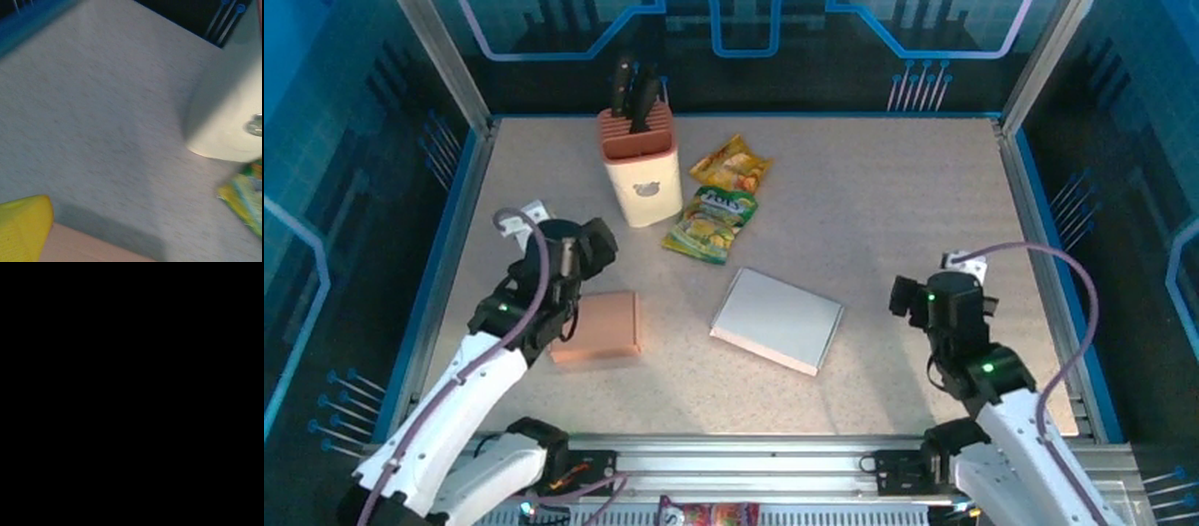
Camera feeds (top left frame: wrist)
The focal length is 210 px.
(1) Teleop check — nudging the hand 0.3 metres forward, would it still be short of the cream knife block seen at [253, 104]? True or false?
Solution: false
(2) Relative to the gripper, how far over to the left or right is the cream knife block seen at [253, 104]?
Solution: Should be 0.098 metres right.
